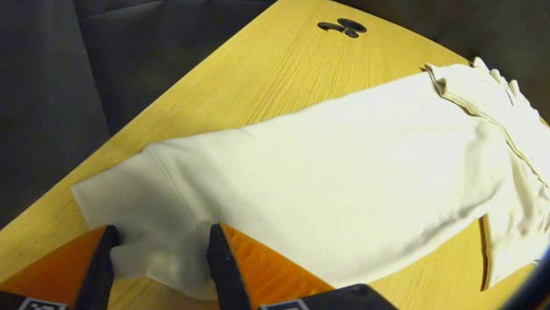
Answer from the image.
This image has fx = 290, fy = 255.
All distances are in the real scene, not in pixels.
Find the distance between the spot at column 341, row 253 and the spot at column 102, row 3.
roughly 56.8 centimetres

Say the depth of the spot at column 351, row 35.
roughly 41.5 centimetres

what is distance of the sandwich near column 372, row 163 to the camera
I don't see the sandwich anywhere in the frame.

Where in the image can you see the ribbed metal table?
I don't see a ribbed metal table.

